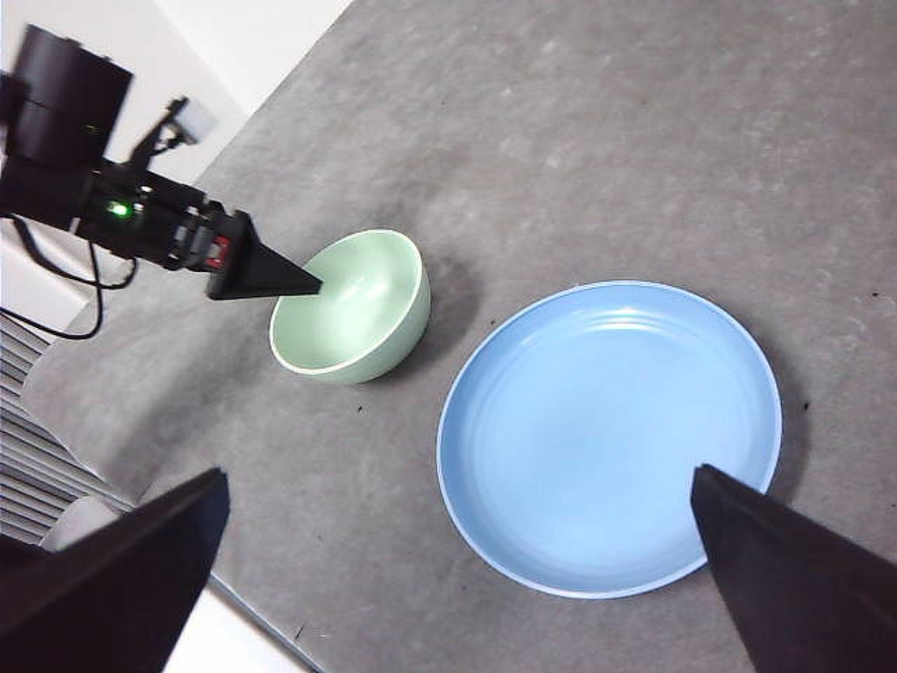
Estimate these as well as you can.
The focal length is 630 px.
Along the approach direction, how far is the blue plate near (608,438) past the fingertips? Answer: Around 0.23 metres forward.
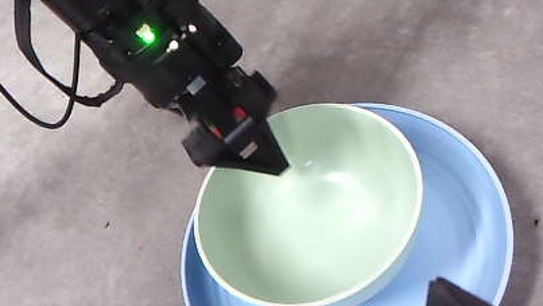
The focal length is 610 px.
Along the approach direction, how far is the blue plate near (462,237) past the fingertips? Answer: Around 0.21 metres forward.
